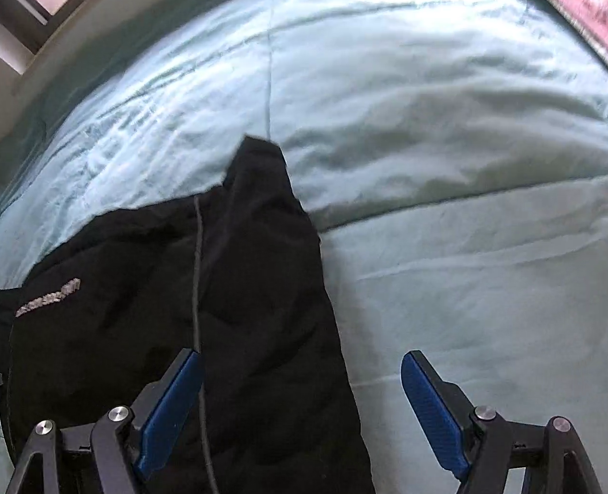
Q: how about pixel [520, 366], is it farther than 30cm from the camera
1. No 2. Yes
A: 1.
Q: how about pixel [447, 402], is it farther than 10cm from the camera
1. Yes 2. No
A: 2.
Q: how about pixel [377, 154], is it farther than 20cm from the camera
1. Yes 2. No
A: 1.
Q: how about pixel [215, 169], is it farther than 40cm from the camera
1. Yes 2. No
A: 2.
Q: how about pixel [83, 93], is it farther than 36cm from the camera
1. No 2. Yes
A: 2.
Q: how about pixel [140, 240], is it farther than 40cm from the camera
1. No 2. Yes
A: 1.
